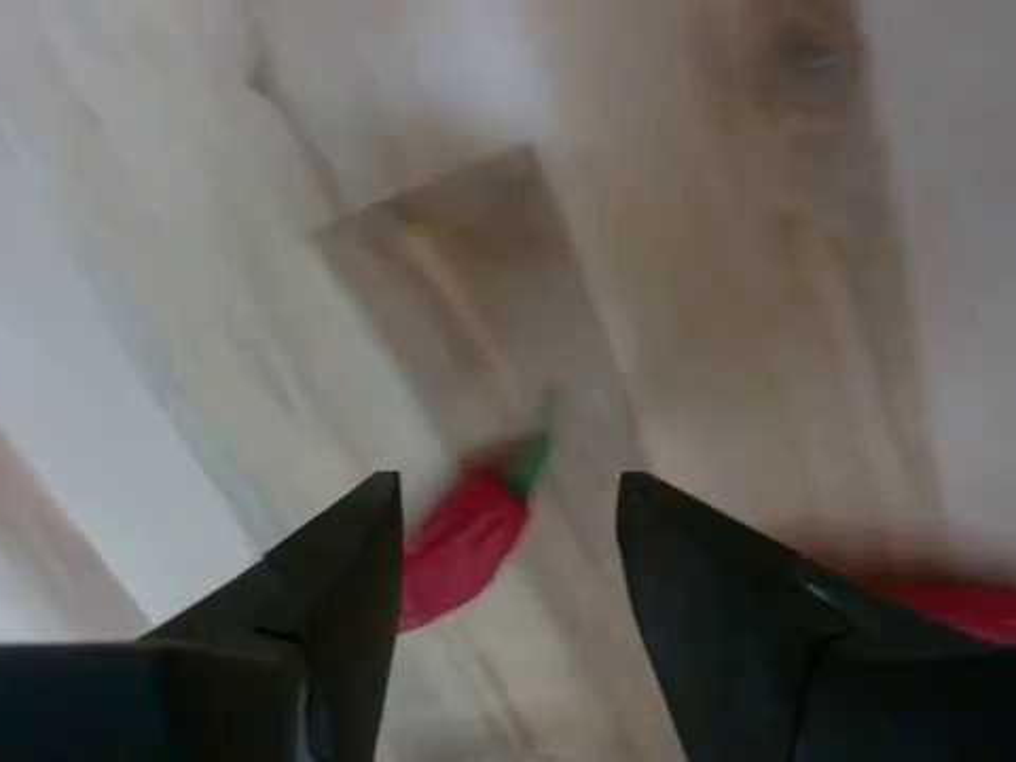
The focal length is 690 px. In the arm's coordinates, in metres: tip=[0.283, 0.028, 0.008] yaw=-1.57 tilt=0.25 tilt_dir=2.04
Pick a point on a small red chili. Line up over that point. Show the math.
Small red chili: pixel (462, 542)
Spot straight below the gripper: (525, 448)
Error right in the picture: about -0.010 m
Error up in the picture: about -0.018 m
Picture right, in the arm's axes = (cos(yaw), sin(yaw)) = (cos(-1.57), sin(-1.57)) = (0.001, -1.000)
Picture up, in the arm's axes = (-sin(yaw), cos(yaw)) = (1.000, 0.001)
Move = error right * picture right + error up * picture up = -0.010 * (0.001, -1.000) + (-0.018) * (1.000, 0.001) = (-0.018, 0.010) m
New position = tip + move = (0.283, 0.028) + (-0.018, 0.010) = (0.265, 0.038) m
Length of the move = sqrt((-0.018)^2 + 0.010^2) = 0.021 m
Already lined up (within 0.02 m)? 0.021 >= 0.02, so no
